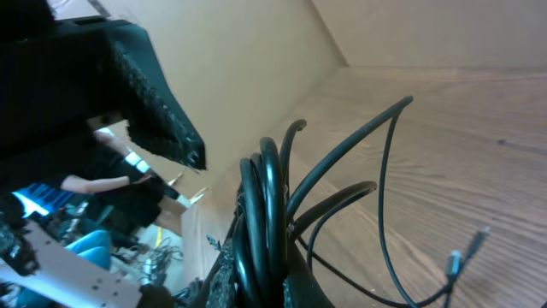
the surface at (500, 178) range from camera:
37.7 centimetres
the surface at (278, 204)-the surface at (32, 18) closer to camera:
The surface at (278, 204)
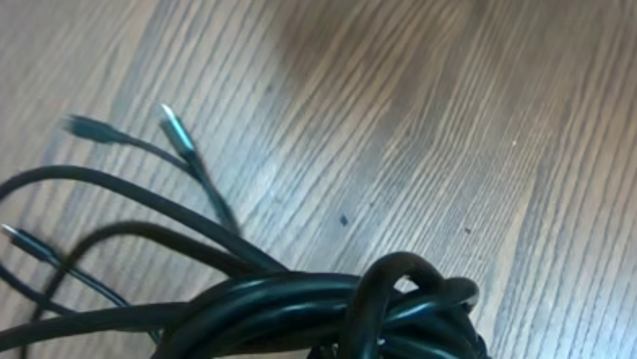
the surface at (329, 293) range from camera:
9.5 centimetres
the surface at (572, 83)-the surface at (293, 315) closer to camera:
The surface at (293, 315)
